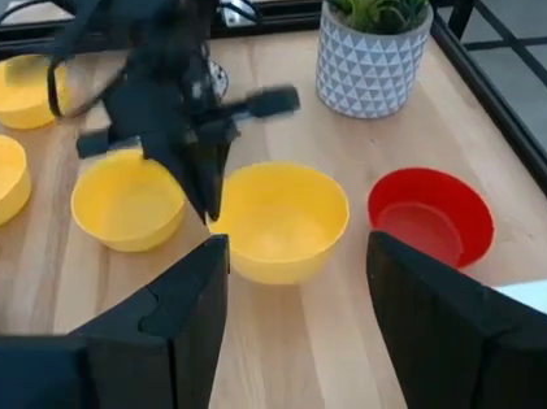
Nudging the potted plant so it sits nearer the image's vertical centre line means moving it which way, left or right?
left
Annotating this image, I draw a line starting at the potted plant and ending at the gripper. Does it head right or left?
left
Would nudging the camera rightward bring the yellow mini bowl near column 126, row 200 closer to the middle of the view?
no
